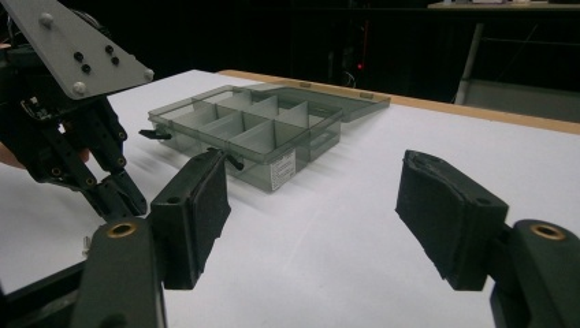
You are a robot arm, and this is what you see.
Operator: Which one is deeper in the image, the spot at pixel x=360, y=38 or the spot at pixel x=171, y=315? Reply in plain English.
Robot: Comparing the spot at pixel x=171, y=315 with the spot at pixel x=360, y=38, the object at greater depth is the spot at pixel x=360, y=38.
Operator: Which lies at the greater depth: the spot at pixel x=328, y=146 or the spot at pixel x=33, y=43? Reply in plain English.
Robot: Comparing the spot at pixel x=328, y=146 with the spot at pixel x=33, y=43, the object at greater depth is the spot at pixel x=328, y=146.
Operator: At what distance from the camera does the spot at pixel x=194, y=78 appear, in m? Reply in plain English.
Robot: The distance from the camera to the spot at pixel x=194, y=78 is 0.638 m.
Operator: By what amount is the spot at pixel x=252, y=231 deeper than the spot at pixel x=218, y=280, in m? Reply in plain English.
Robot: With the spot at pixel x=218, y=280 set to zero depth, the spot at pixel x=252, y=231 sits at 0.037 m.
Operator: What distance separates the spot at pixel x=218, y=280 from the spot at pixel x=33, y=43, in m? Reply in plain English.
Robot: The spot at pixel x=33, y=43 lies at a distance from the spot at pixel x=218, y=280 of about 0.168 m.
